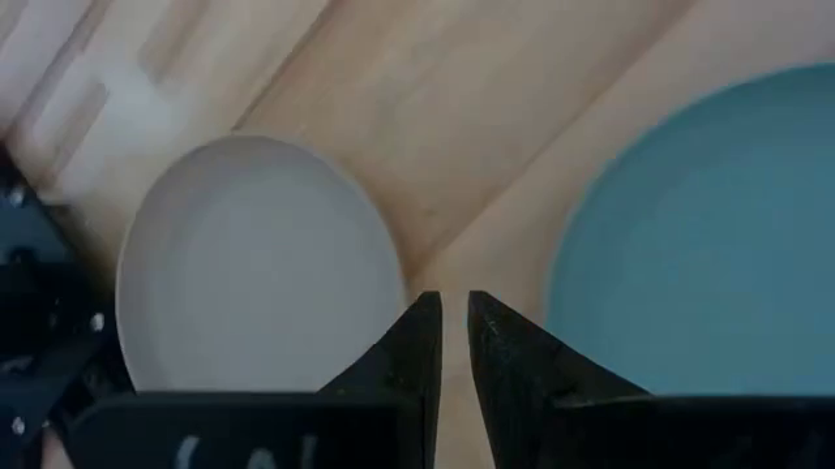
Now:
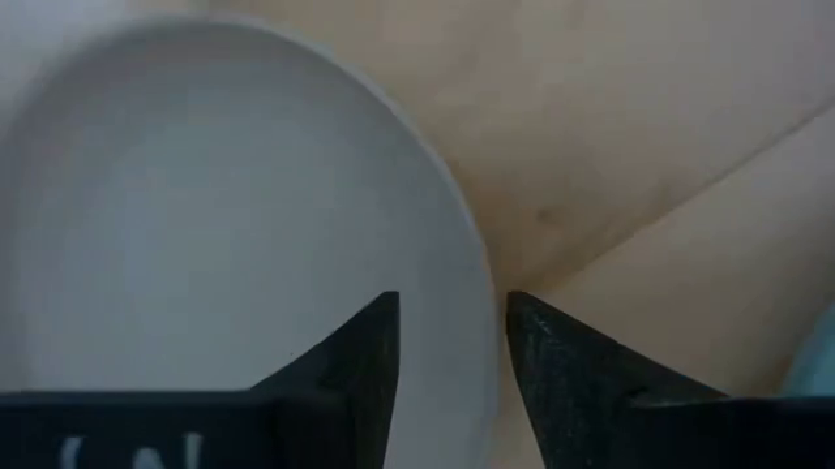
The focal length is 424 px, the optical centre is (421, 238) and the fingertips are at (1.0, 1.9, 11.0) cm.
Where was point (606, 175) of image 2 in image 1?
[457, 184]
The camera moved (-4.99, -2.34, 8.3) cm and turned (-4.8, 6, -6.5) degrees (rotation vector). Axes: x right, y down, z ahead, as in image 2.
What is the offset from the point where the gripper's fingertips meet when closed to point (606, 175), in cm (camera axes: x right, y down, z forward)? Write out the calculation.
Same point in image 1: (457, 184)
Lens distortion: small
Without the rotation = (457, 184) rotated by (4.8, -6, 6.5) degrees = (421, 150)
Parallax in x = 421 − 606 = -185 px
Pixels from centre = 421 − 421 = 0 px
Depth = (focal length × move right − pixels from centre × move ahead) / parallax = (424 × (-4.99) − 0 × 8.3) / (-185) = (-2115.76 − 0) / (-185) = -2115.76 / (-185) = 11.4 cm
Right of the camera = (x − centre x) × depth / focal length = (606 − 421) × 11.4 / 424 = 5.0 cm
Down from the camera = (y − centre y) × depth / focal length = (175 − 238) × 11.4 / 424 = -1.7 cm
Offset = (right, down, depth) − fingertips = (5.0, -1.7, 11.4) − (1.0, 1.9, 11.0) = (4.0, -3.6, 0.4) cm
Is that point where the fingertips would close? no
